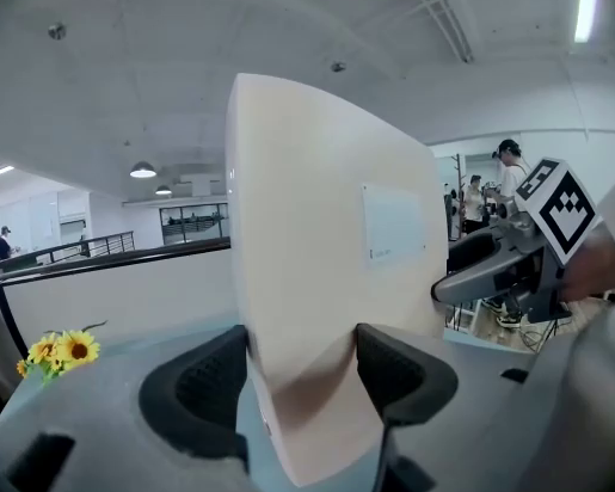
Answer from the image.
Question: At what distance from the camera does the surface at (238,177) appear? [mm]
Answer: ~71 millimetres.

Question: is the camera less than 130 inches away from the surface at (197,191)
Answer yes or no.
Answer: No.

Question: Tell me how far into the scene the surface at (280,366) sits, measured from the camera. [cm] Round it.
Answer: ~8 centimetres.

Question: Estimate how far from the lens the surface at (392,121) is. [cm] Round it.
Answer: ~272 centimetres.

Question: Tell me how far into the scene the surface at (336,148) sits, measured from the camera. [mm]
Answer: ~94 millimetres.

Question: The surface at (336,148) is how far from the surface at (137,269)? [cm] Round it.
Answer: ~64 centimetres.

